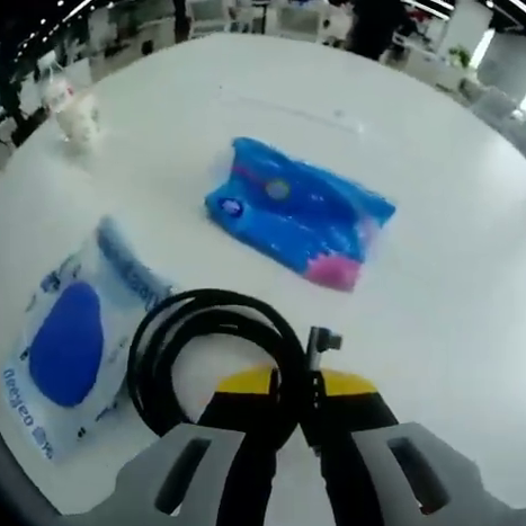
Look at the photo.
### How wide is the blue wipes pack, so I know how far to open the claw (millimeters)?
The estimated width of the blue wipes pack is 74 millimeters.

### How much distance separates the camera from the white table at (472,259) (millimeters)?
The distance between the camera and the white table comes out to 206 millimeters.

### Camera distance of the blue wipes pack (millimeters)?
From where the picture was taken, the blue wipes pack is about 175 millimeters away.

